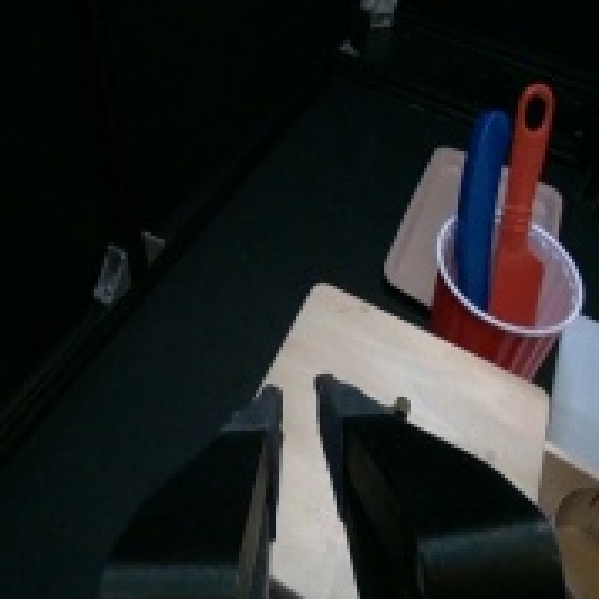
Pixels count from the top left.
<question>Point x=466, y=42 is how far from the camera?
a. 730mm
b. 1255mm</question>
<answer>a</answer>
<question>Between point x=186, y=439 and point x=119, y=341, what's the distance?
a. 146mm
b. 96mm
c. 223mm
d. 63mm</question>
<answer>b</answer>
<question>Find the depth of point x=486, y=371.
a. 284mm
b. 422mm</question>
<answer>a</answer>
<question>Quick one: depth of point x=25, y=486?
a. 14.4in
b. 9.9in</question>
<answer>a</answer>
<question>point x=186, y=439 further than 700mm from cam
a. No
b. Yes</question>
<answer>a</answer>
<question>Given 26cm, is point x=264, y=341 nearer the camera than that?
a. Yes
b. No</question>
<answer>b</answer>
